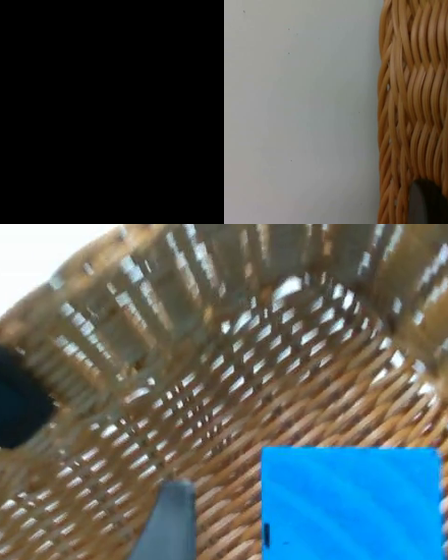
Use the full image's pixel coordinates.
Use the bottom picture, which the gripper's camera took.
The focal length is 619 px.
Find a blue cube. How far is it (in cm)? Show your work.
Pixel: (354, 518)
Edge pixels: (262, 517), (443, 517)
Span in pixels = 443 - 262 = 181 px
Real span ≈ 4.1 cm
Distance from the camera = focal length · real span / span in pixels = 619 · 4.1 / 181 = 14.0 cm
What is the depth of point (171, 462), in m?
0.271
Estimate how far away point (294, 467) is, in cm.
15.5
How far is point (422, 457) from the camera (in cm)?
15.0
